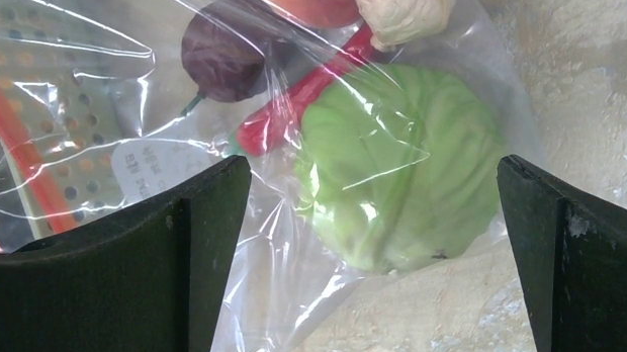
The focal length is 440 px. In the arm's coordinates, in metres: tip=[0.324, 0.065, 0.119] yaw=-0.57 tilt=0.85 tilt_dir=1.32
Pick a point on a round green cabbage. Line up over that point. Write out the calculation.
Round green cabbage: at (399, 155)
Spot straight below the gripper: (405, 145)
Error right in the image ≈ -0.002 m
Error up in the image ≈ -0.004 m
Image right, in the arm's axes = (cos(yaw), sin(yaw)) = (cos(-0.57), sin(-0.57)) = (0.842, -0.540)
Image up, in the arm's axes = (-sin(yaw), cos(yaw)) = (0.540, 0.842)
Move = error right × image right + error up × image up = -0.002 × (0.842, -0.540) + (-0.004) × (0.540, 0.842) = (-0.004, -0.002) m
Goal = tip + move = (0.324, 0.065) + (-0.004, -0.002) = (0.320, 0.063) m
Distance to move = √((-0.004)² + (-0.002)²) = 0.004 m
Lined up to begin with (within 0.02 m)? 0.004 < 0.02, so yes
